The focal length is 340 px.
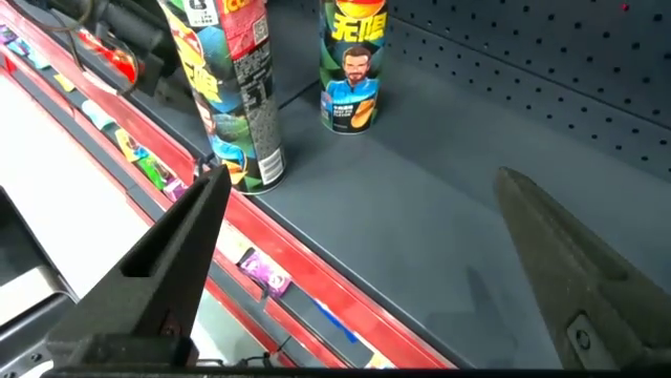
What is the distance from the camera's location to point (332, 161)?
1.203 ft

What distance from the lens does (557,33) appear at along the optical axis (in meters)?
0.338

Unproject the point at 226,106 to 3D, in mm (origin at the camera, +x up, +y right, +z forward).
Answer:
(60, -75, 244)

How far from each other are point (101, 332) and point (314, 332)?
643mm

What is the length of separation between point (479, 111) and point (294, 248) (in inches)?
10.89

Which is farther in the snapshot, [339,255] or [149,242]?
[339,255]

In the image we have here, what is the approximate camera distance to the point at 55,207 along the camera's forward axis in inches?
54.71

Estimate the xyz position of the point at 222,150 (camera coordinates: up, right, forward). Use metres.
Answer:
(0.033, -0.091, 0.286)

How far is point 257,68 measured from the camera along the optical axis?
233 mm

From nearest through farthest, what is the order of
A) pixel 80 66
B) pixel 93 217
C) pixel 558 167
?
pixel 558 167 → pixel 80 66 → pixel 93 217

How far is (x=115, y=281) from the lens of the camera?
7.4 centimetres

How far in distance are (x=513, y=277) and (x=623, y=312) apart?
0.247 meters

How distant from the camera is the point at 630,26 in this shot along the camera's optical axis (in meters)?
0.301

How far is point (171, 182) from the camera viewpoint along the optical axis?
86.1cm

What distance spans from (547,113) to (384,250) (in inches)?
10.23

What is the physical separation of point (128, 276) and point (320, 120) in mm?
343

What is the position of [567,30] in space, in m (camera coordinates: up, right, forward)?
(0.155, 0.227, 0.332)

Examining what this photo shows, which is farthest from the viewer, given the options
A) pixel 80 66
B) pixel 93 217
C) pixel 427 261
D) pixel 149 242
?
pixel 93 217

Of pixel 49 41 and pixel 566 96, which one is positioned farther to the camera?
pixel 49 41

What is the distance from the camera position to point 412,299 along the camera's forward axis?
28.0 cm

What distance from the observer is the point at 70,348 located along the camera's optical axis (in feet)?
0.201

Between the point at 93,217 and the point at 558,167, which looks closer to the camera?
the point at 558,167

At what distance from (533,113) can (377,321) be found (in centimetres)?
30.7
